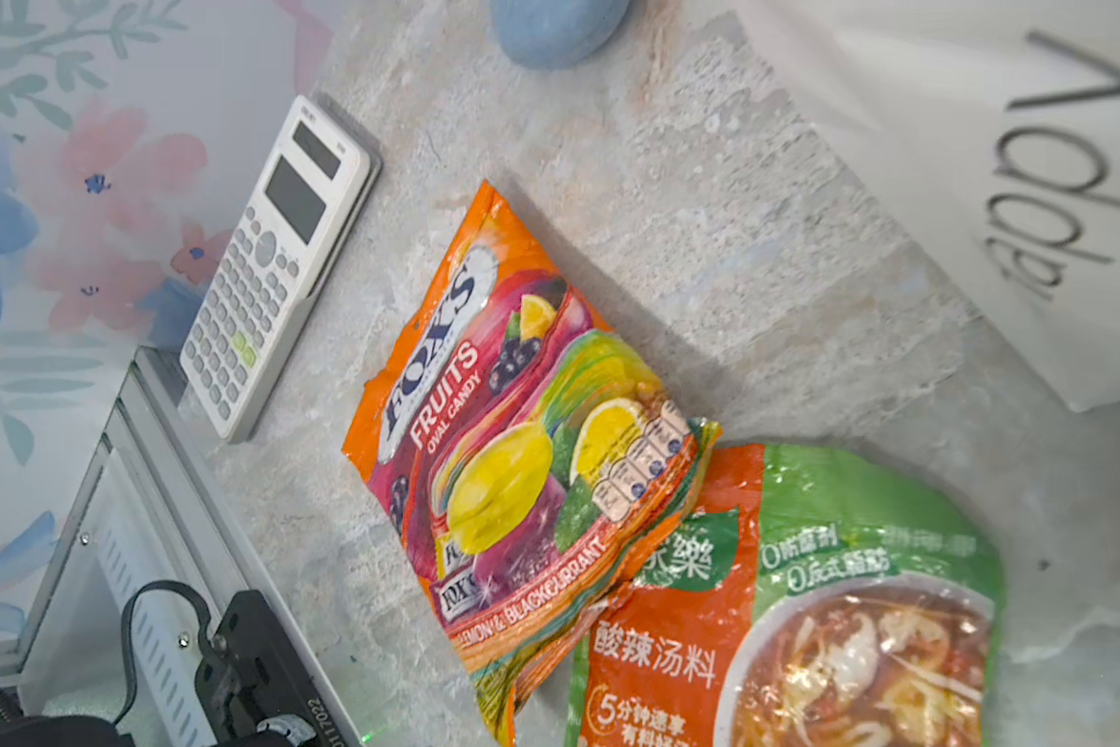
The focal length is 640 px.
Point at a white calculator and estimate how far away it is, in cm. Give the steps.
Position in the image: (315, 182)
Edge pixels: (205, 408), (340, 127)
Span in pixels = √((340 - 205)² + (408 - 127)²) = 312 px
Actual span ≈ 16.5 cm
Depth = focal length × actual span / span in pixels = 640 × 16.5 / 312 = 33.8 cm
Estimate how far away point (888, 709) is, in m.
0.17
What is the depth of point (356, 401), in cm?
31.9
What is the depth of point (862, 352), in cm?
19.2
